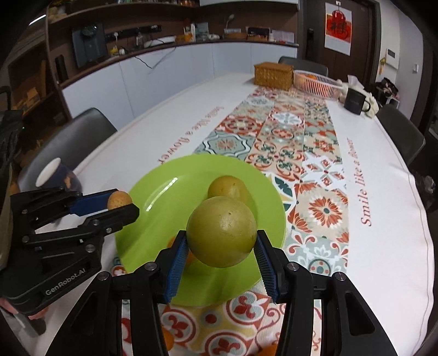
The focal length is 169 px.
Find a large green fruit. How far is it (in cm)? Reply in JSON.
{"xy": [222, 232], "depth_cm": 9.1}
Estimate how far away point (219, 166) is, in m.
0.255
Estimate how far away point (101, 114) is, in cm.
39.6
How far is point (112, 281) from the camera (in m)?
0.060
